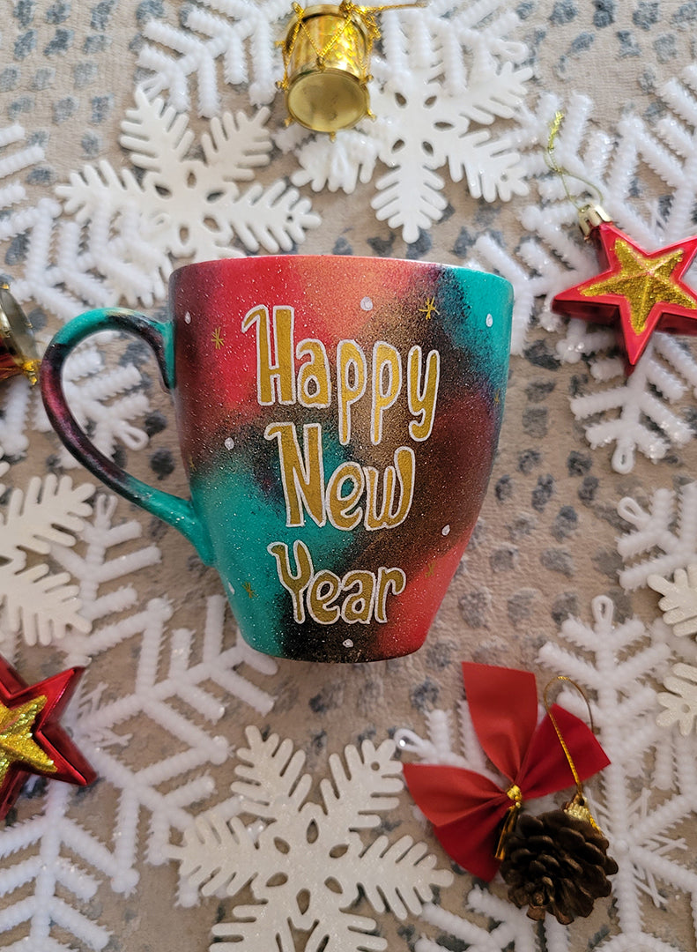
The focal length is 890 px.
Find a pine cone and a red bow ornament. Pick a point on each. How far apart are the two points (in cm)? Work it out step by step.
Pine cone: at (556, 866), depth ≈ 26.4 cm
Red bow ornament: at (510, 754), depth ≈ 28.5 cm
Difference in the image plane ≈ 2.8 cm
Depth difference = 28.5 − 26.4 = 2.1 cm
Distance = √(difference in the image plane² + depth difference²) = √(2.8² + 2.1²) = 3.5 cm
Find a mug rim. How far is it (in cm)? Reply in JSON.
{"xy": [335, 256], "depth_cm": 22.0}
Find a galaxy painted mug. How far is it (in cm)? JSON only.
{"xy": [319, 438], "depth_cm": 22.5}
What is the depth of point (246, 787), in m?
0.286
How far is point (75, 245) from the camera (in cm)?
30.4
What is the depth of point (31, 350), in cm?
29.7
